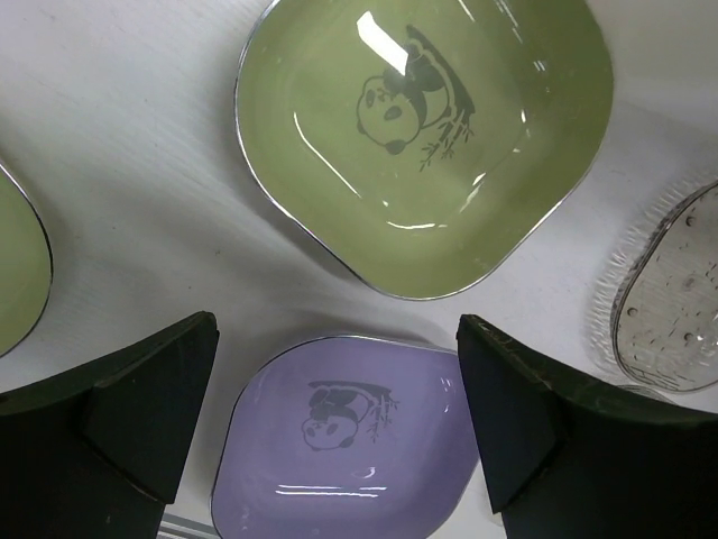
Q: What depth would a depth sensor at the camera report for point (564, 439) (centimetres)?
A: 7.4 cm
Q: Point (379, 267) and point (445, 125): distance (centimetres)?
A: 7.6 cm
Q: If I'm looking through this camera, how far away is point (445, 125) (centimetres)?
A: 21.1 cm
Q: Point (570, 480) is how far from the camera (centimetres)?
A: 7.3 cm
Q: distance camera point (174, 519)
(Unit: centimetres)
A: 25.8 cm
Q: What distance separates point (379, 267) from the camera (centimetres)?
A: 22.1 cm
